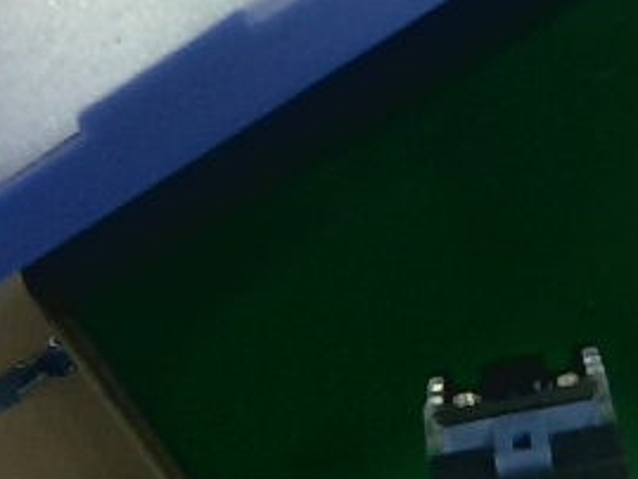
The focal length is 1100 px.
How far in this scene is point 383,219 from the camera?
0.775ft

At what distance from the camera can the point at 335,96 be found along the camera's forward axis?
229 millimetres

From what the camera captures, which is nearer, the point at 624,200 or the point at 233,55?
the point at 233,55

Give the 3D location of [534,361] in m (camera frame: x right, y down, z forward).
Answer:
(0.038, 0.022, 0.191)

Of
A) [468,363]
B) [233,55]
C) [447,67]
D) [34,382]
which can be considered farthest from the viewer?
[34,382]

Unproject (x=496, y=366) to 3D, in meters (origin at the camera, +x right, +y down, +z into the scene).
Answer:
(0.031, 0.022, 0.193)

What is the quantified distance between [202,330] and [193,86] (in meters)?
0.10

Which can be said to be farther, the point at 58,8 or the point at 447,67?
the point at 58,8

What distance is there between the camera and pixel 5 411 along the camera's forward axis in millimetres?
312

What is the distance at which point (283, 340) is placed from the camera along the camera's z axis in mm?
249

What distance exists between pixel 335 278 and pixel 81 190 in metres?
0.08

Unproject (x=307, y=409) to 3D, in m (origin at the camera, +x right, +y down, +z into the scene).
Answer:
(-0.002, 0.038, 0.254)

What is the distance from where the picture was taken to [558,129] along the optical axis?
0.22m

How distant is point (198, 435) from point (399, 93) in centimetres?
9.3

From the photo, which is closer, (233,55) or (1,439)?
(233,55)

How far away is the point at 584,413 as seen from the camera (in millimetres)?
176

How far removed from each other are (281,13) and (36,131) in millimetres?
125

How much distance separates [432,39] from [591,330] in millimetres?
73

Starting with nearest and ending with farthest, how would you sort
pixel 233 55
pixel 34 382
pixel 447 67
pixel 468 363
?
pixel 233 55 < pixel 447 67 < pixel 468 363 < pixel 34 382

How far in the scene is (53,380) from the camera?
1.007 ft

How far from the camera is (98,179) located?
0.17m

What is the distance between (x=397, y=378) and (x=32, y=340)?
10.8cm

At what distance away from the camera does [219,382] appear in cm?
25.5
